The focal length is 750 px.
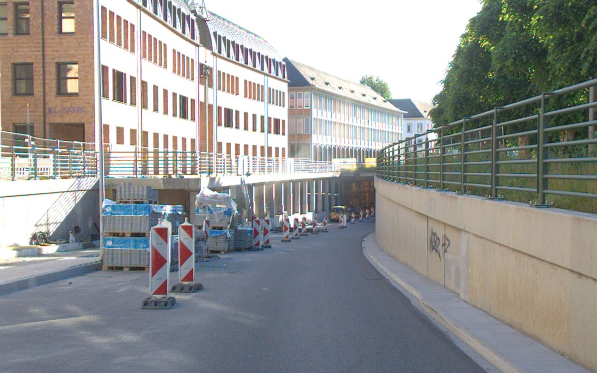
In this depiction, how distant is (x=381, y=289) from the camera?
14.3 m

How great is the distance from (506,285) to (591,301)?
2.65 m

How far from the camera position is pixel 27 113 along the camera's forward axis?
49.1 meters

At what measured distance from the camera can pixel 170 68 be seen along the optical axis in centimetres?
6706

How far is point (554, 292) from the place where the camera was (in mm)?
7511

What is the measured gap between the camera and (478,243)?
10.7m

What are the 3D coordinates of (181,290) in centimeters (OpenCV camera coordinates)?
(-216, 181, 1368)

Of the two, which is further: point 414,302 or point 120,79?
point 120,79

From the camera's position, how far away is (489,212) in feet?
32.7

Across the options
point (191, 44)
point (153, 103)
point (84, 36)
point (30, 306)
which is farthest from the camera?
point (191, 44)

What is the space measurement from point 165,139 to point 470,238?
57187 millimetres

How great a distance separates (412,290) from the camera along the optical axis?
550 inches

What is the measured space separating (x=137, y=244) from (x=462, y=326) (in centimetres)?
1083

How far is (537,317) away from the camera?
8044 mm

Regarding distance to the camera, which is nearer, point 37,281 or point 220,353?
point 220,353

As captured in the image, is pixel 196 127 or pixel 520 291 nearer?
pixel 520 291

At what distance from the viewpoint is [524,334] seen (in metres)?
8.22

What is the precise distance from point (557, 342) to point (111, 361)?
4.41 meters

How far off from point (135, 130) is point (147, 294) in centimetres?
4554

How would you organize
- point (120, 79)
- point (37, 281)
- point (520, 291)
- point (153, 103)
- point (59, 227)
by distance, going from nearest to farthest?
point (520, 291) < point (37, 281) < point (59, 227) < point (120, 79) < point (153, 103)

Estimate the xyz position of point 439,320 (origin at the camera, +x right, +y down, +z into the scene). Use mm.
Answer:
(1930, 1742, 10164)

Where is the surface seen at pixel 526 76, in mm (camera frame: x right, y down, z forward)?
(11116, -5102, 36504)

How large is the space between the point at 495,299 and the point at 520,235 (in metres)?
1.41
